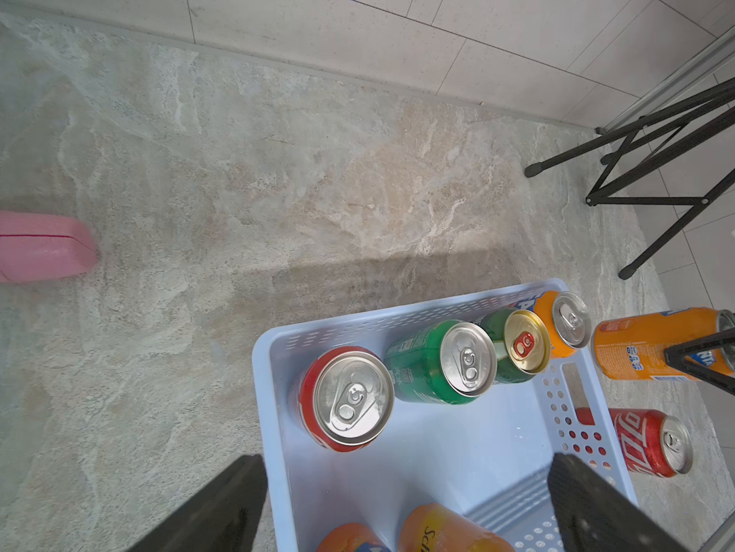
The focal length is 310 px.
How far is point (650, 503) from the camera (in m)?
0.445
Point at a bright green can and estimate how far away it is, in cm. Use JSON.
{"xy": [441, 363], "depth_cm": 22.6}
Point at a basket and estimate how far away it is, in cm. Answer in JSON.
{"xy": [450, 455], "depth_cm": 32.7}
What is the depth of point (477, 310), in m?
0.318
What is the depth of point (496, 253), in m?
0.434
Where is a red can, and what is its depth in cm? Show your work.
Pixel: (653, 434)
Endpoints: (619, 442), (690, 444)
Size in the image = sqrt((690 - 619)**2 + (444 - 442)**2) = 71 px
Actual size ~ 7.2 cm
Distance = focal length * actual size / size in the image = 310 * 7.2 / 71 = 31.4 cm
